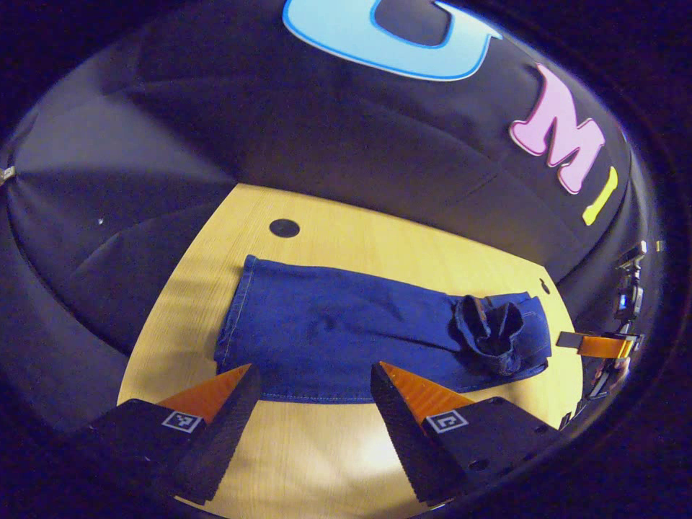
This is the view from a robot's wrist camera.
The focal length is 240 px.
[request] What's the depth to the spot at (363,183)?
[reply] 43.3 cm
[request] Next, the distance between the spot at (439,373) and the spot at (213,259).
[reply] 37.9 cm
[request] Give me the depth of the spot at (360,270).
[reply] 37.7 cm
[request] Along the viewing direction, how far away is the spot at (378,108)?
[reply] 27.3 cm
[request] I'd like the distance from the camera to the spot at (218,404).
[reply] 7.6 cm
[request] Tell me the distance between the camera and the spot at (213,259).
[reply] 30.4 cm
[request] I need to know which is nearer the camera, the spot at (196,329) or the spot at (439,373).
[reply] the spot at (196,329)
